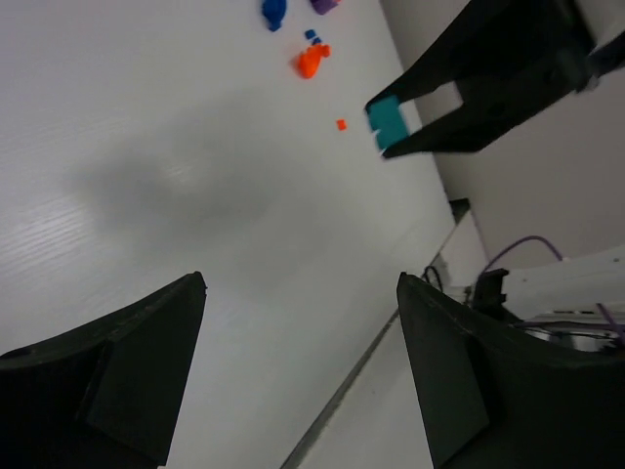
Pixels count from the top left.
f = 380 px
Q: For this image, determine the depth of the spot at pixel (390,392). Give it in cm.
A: 59.4 cm
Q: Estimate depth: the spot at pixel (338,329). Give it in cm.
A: 53.3 cm
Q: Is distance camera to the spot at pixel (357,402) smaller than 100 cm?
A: Yes
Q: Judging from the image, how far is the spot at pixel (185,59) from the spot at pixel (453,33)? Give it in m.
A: 0.292 m
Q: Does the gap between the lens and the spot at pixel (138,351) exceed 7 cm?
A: Yes
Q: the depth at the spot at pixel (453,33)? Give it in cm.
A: 23.4 cm
